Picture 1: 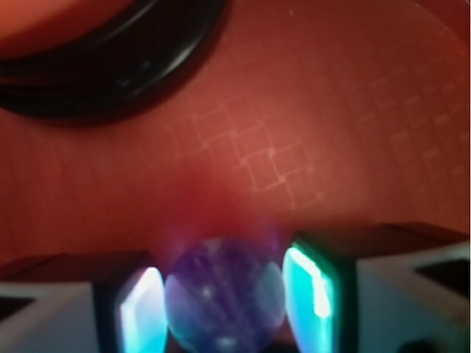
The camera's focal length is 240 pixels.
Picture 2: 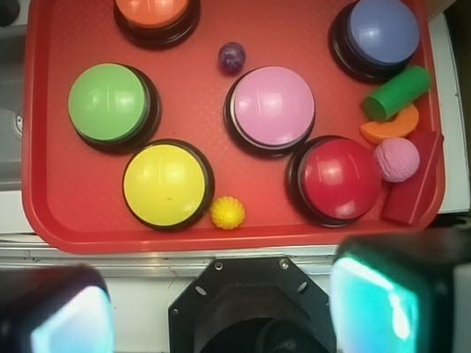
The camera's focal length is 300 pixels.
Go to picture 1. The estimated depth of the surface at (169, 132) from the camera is 7 cm.
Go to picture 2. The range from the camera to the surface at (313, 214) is 27 cm.
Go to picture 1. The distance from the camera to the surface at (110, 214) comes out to 7 cm.
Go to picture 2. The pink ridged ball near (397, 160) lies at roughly 26 cm from the camera.
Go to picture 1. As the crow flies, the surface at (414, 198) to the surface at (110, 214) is 9 cm.
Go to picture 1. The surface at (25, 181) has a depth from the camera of 7 cm.
